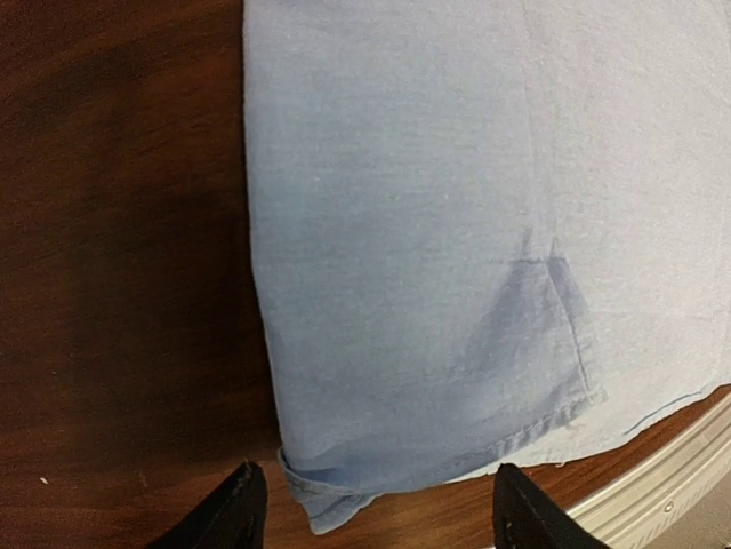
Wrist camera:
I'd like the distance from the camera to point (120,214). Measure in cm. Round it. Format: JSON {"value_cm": 9}
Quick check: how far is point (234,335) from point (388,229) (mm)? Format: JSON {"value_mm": 53}
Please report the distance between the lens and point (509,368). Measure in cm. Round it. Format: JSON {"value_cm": 12}
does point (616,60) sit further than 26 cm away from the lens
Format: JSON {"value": false}
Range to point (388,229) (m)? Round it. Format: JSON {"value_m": 0.10}
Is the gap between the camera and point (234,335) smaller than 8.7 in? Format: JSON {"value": true}
